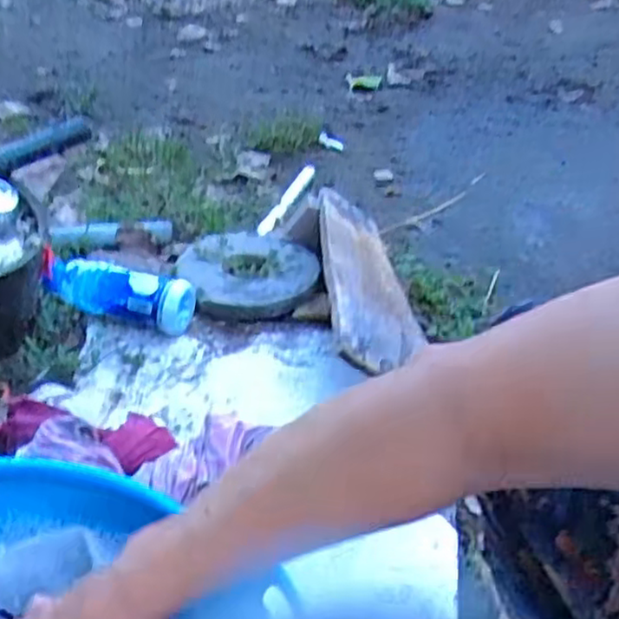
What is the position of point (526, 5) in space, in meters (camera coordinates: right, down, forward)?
(0.669, -0.950, 2.335)

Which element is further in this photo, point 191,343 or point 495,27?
point 495,27

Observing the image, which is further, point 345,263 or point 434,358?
point 345,263

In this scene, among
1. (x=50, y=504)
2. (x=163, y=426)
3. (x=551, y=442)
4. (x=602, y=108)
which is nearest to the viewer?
(x=551, y=442)

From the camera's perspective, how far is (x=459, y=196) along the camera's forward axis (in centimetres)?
137.4

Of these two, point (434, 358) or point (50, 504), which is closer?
point (434, 358)

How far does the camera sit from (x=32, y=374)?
838 mm

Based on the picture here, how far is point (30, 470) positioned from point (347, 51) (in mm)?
1752

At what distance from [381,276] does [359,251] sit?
46mm

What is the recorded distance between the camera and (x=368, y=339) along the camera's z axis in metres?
0.78

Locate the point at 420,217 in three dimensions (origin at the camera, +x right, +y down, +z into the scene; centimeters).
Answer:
(19.7, -16.7, 131.7)

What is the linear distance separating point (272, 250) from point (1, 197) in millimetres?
402

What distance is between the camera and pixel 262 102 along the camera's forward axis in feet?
5.51

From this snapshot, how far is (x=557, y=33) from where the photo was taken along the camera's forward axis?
6.998 ft

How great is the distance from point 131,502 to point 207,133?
3.959ft

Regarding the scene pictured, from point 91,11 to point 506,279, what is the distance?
171.2cm

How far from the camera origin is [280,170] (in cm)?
141.9

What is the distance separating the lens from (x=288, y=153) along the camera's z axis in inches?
58.25

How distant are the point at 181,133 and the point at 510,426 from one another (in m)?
1.39

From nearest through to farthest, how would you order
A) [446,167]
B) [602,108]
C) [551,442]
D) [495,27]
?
1. [551,442]
2. [446,167]
3. [602,108]
4. [495,27]

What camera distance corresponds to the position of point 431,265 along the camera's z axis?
1.14m

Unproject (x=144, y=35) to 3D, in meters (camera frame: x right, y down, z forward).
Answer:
(-0.490, -0.799, 2.041)

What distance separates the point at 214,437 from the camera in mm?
669
